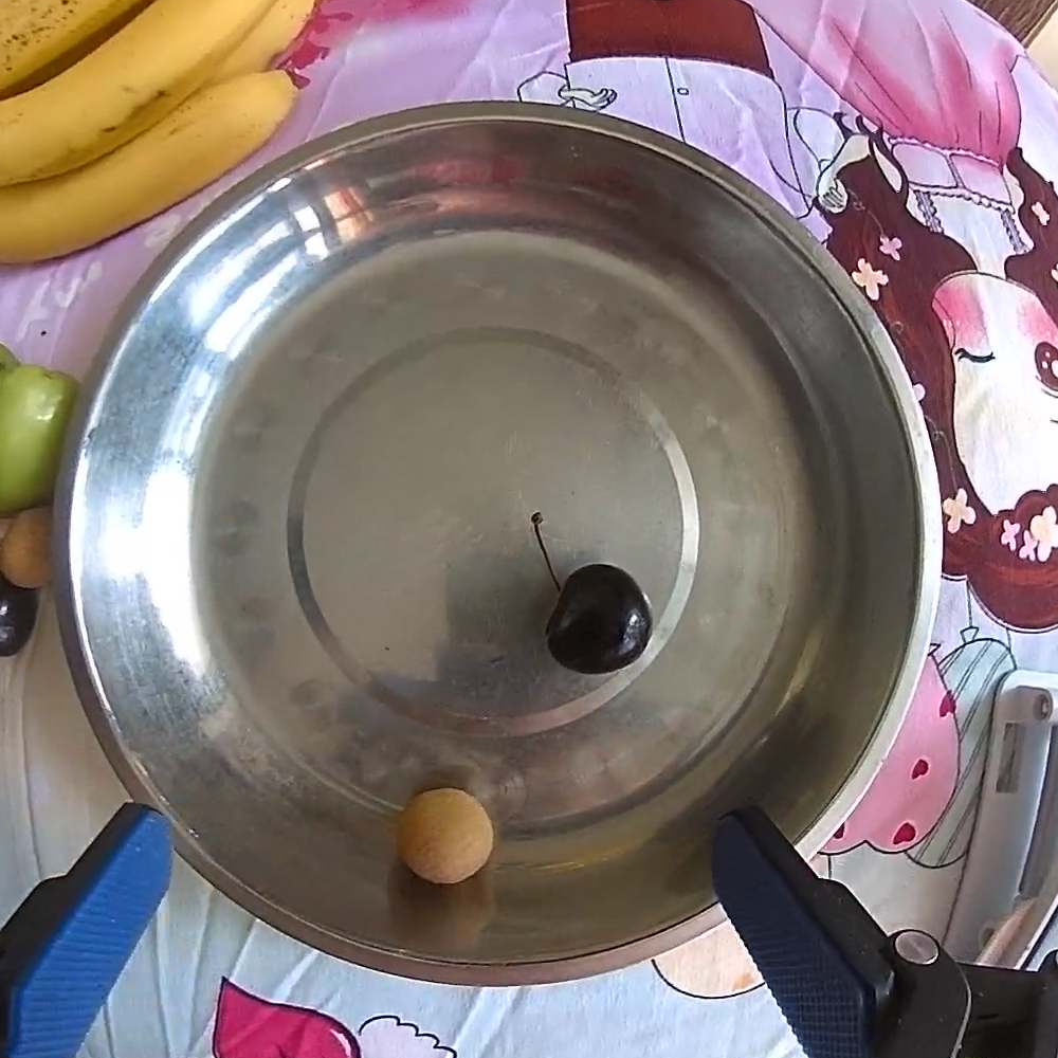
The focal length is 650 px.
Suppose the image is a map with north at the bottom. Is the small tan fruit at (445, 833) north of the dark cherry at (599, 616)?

Yes

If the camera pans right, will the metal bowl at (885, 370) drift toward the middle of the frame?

Yes

